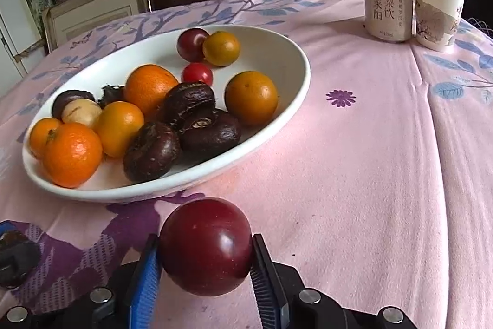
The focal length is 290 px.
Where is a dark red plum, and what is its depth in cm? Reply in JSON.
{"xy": [205, 246], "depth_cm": 10.1}
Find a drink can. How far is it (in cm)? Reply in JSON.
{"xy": [388, 4], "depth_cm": 23.7}
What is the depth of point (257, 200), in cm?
16.6
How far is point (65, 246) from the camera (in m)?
0.174
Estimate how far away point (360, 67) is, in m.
0.238
